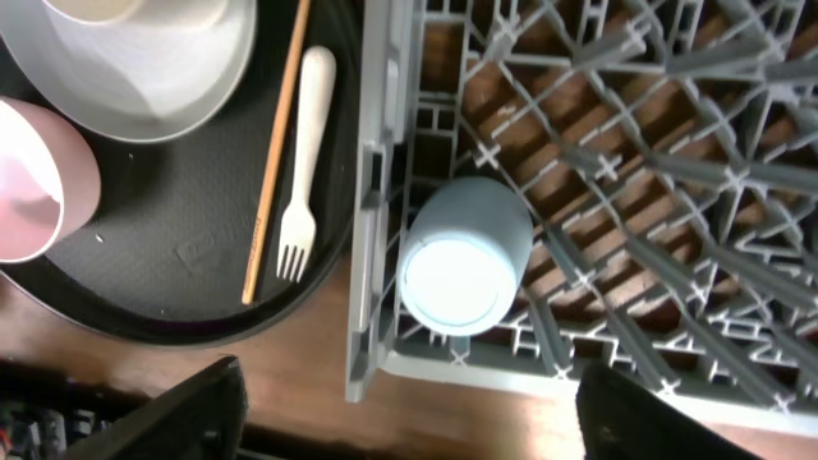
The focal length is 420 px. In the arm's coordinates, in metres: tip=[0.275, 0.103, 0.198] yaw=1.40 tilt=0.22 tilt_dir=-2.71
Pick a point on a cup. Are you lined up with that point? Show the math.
Cup: pixel (469, 238)
Going straight down, the gripper lands at: (433, 253)
Gap right in the picture ≈ 0.016 m
Gap up in the picture ≈ 0.008 m
Picture right, in the arm's axes = (cos(yaw), sin(yaw)) = (cos(1.40), sin(1.40)) = (0.170, 0.985)
Picture up, in the arm's axes = (-sin(yaw), cos(yaw)) = (-0.985, 0.170)
Move = gap right × picture right + gap up × picture up = 0.016 × (0.170, 0.985) + 0.008 × (-0.985, 0.170) = (-0.005, 0.017) m
Target = tip + move = (0.275, 0.103) + (-0.005, 0.017) = (0.270, 0.120) m
Distance to move = √((-0.005)² + 0.017²) = 0.018 m
Lined up (within 0.02 m)? 0.018 < 0.02, so yes
